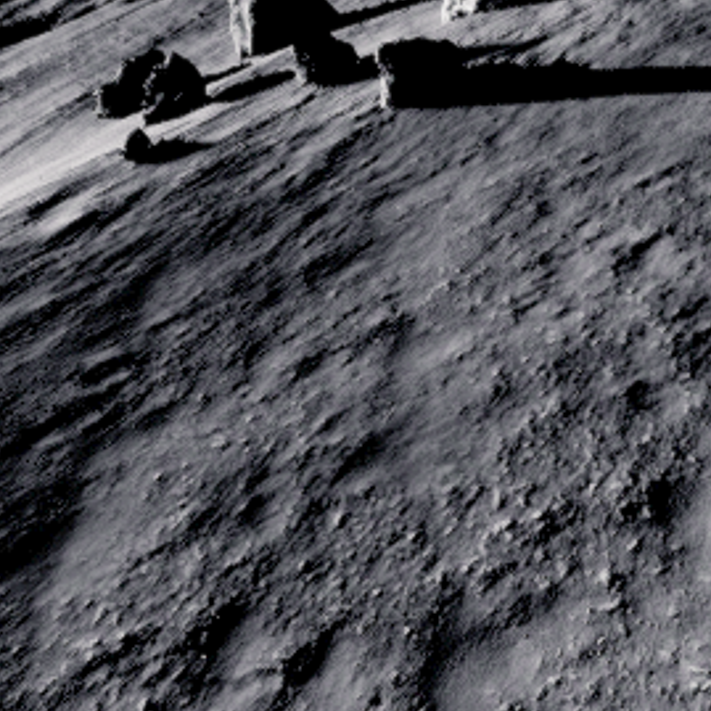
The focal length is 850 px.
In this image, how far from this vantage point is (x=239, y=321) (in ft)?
40.4

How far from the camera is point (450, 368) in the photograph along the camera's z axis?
981cm

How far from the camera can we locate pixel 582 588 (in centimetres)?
713

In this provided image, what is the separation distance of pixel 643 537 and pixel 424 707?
2.23 meters

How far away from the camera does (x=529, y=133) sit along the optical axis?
13.7 m

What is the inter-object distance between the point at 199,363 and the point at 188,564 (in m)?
3.51

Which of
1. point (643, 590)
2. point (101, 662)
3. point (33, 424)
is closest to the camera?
point (643, 590)

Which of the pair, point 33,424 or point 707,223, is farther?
point 33,424

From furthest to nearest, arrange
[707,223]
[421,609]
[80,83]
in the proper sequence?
[80,83] > [707,223] > [421,609]

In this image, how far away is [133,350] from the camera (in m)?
12.7

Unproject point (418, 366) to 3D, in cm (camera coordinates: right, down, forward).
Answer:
(75, 8, 1005)

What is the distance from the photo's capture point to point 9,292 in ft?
52.5

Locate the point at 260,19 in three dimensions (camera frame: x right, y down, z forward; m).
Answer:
(-4.77, -16.82, 40.40)

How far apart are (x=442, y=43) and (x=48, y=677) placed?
1675 centimetres

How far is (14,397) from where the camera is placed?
41.2 feet

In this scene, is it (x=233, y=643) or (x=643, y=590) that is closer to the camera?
(x=643, y=590)

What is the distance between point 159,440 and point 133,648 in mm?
2927

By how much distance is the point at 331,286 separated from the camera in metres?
12.2

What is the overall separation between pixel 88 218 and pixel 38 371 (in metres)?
6.02

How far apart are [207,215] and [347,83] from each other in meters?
6.45

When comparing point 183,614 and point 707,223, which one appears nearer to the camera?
point 183,614

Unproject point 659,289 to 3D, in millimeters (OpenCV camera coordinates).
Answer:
(3464, -788, 9556)

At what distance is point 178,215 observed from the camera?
53.5ft
